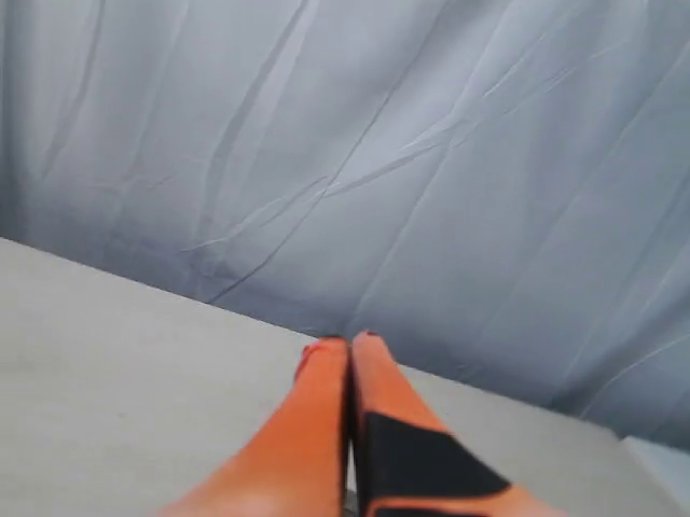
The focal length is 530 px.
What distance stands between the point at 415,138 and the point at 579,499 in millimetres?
572

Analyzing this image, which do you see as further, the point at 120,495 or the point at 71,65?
the point at 71,65

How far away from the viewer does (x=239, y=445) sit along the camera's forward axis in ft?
1.786

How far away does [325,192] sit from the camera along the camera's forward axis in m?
0.790

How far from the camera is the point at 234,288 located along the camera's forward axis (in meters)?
0.826

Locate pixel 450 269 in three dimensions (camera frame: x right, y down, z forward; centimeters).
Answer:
(17.4, 5.8, 87.0)

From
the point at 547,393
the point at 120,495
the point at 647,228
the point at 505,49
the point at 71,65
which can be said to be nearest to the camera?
the point at 120,495

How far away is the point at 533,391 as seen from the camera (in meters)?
0.995

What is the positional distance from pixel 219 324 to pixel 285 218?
0.186m

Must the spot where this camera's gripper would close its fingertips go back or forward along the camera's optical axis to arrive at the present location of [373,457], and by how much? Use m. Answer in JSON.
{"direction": "back", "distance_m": 0.047}

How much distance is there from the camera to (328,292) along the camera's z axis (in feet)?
2.807

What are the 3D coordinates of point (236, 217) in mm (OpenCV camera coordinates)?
(-157, -26, 779)

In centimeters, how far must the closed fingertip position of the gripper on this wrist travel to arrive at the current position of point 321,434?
4.2

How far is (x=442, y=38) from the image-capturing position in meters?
0.715

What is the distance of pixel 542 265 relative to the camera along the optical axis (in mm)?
885

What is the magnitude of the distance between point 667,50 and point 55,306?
0.858 metres

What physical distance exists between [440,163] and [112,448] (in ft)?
1.833

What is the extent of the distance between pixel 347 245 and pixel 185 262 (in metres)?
0.245

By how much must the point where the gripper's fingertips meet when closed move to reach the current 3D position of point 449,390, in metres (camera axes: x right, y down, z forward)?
(0.171, 0.225, 0.757)

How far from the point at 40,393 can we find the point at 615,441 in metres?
0.997

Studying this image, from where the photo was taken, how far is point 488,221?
843 millimetres

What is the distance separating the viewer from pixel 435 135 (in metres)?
0.775

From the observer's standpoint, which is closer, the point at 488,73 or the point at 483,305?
the point at 488,73

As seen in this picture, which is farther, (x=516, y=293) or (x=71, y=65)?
(x=516, y=293)

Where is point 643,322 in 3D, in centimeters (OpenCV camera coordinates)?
(53.4, 15.7, 95.7)

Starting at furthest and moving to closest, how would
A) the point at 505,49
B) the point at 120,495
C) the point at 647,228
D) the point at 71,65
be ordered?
the point at 647,228
the point at 505,49
the point at 71,65
the point at 120,495

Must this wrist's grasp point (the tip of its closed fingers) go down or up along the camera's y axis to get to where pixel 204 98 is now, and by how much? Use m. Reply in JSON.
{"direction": "up", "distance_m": 0.211}
